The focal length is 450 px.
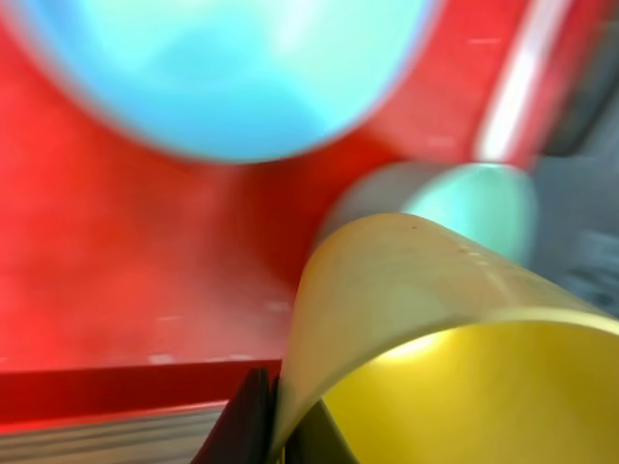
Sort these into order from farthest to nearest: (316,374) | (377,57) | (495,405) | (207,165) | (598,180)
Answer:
(598,180) → (207,165) → (377,57) → (495,405) → (316,374)

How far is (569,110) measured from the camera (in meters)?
0.314

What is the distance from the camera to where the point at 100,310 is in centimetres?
16.3

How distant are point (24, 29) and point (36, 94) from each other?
0.017m

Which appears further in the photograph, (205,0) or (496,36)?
(496,36)

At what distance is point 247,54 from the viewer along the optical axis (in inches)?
6.02

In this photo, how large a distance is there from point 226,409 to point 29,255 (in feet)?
0.345

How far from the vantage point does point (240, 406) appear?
0.073 meters

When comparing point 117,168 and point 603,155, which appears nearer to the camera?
point 117,168

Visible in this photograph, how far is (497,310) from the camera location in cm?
6.6

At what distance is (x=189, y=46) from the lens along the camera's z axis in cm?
14.2

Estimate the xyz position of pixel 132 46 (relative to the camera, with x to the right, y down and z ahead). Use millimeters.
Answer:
(-54, -56, 132)

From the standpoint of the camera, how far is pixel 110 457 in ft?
0.651

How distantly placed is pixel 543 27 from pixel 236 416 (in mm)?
271

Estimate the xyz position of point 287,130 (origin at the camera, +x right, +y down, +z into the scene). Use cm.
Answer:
(-0.7, -3.0, 13.1)

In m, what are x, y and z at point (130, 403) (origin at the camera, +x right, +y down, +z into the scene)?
(-0.071, 0.068, 0.172)

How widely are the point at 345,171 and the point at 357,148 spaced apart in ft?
0.038

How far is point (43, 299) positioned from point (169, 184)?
0.059 meters

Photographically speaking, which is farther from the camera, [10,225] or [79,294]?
[79,294]

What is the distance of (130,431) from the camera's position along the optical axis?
0.655 feet

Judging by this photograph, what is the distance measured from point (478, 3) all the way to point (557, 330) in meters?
0.174

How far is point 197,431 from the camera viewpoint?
0.226 metres

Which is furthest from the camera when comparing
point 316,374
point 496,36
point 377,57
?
point 496,36
